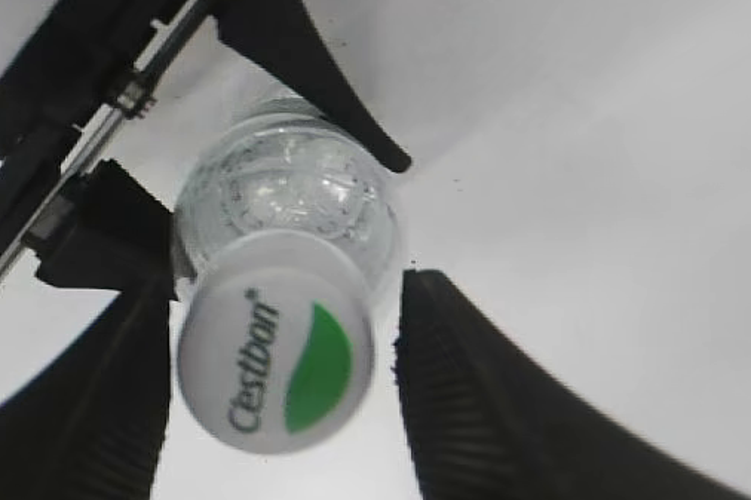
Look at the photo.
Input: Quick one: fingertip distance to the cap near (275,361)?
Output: 1.5 centimetres
